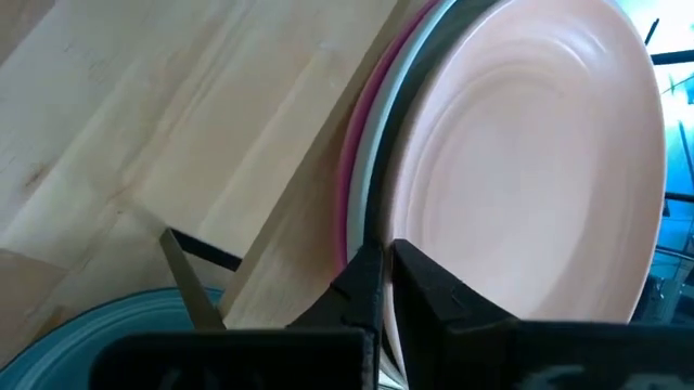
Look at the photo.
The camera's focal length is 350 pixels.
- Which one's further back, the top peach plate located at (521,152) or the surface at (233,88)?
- The surface at (233,88)
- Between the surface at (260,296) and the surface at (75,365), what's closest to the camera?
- The surface at (260,296)
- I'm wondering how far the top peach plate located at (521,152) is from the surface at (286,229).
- ~10.9 centimeters
